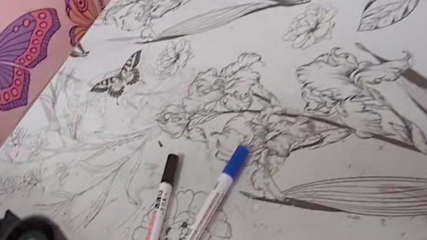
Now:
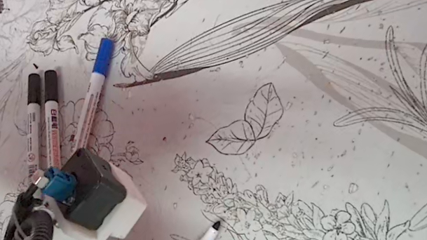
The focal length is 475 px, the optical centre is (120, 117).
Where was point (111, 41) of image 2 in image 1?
[246, 150]
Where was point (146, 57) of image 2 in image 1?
[280, 178]
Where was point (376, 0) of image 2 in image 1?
out of view
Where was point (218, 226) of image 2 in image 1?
out of view
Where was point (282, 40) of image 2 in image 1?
out of view
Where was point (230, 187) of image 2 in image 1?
out of view
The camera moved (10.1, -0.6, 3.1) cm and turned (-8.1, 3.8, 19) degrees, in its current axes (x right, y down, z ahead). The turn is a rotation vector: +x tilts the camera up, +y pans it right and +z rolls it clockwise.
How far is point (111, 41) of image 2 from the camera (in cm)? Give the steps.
In image 1: (246, 150)
Lens distortion: small, but non-square pixels can throw off triangulation
Depth by eye ≈ 46.8 cm
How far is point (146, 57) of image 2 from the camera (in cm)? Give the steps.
In image 1: (280, 178)
Lens distortion: small
Corrected for the turn = (280, 178) rotated by (8.1, -3.8, -19) degrees = (246, 62)
Parallax in x = 246 - 146 = 100 px
Pixels from centre = 246 - 120 = 126 px
Depth = (focal length * move right - pixels from centre * move ahead) / parallax = (475 * 10.1 - 126 * 3.1) / 100 = (4797.5 - 390.6) / 100 = 4406.9 / 100 = 44.1 cm
